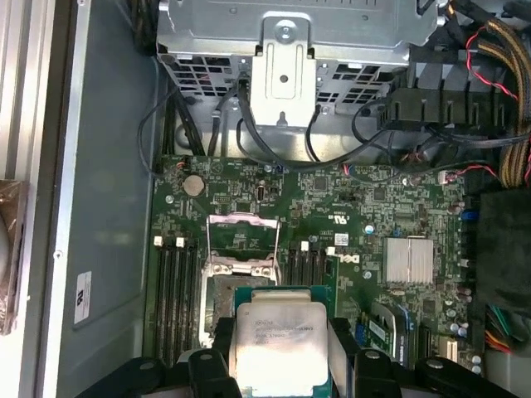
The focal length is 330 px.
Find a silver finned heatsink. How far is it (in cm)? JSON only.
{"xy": [409, 259], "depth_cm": 30.7}
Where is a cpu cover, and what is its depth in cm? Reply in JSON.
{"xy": [241, 239], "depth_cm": 31.8}
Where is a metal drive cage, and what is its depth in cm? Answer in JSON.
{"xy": [283, 41], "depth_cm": 24.6}
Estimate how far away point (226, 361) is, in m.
0.115
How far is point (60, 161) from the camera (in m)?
0.172
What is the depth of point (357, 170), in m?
0.322
